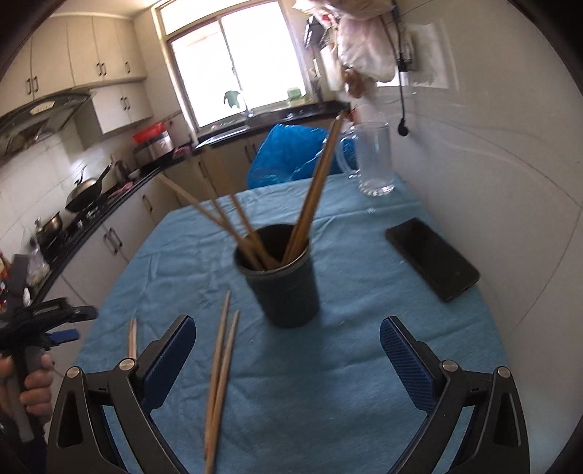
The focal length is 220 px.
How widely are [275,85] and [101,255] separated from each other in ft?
6.136

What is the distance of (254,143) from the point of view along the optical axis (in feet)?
4.487

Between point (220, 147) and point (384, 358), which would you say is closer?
point (384, 358)

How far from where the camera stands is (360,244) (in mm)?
342

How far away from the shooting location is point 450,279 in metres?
0.235

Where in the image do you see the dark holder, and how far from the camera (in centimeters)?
[282,284], 21.0 centimeters

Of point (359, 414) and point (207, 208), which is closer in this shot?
point (359, 414)

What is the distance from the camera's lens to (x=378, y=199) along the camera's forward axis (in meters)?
0.430

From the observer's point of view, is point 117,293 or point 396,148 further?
point 396,148

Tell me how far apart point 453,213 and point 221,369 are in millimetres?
561

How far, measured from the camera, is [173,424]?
0.177 meters

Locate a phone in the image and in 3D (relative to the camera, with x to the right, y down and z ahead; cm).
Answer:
(431, 259), at (20.4, 1.0, 26.9)

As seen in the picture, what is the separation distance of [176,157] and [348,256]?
163.1 centimetres

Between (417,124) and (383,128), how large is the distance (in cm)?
23.7

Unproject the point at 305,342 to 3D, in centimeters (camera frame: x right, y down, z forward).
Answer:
(2.0, 10.2, 24.1)

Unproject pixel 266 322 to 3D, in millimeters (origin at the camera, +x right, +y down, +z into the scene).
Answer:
(-27, 89, 274)

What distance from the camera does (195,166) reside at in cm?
146.3

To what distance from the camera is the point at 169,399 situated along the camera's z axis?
0.670ft

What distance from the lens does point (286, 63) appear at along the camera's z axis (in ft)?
4.694
